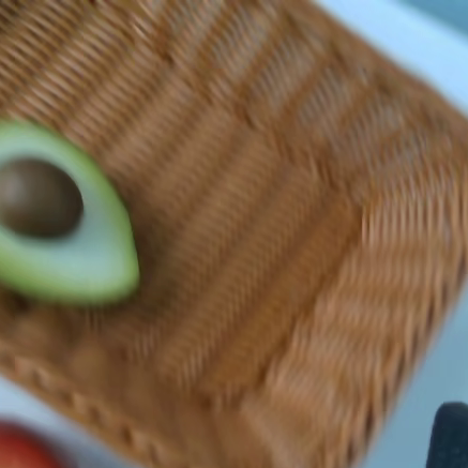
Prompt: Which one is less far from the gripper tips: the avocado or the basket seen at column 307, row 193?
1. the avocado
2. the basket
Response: 1

